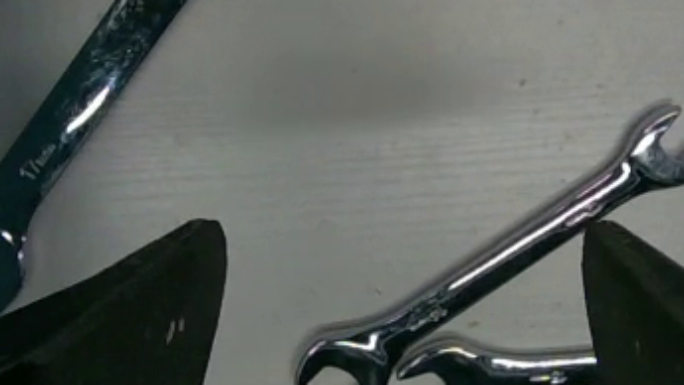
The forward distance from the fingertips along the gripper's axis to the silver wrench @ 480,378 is 2 cm.
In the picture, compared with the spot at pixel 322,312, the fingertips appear higher.
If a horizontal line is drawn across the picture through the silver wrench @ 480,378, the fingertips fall above it.
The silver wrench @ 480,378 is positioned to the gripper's right.
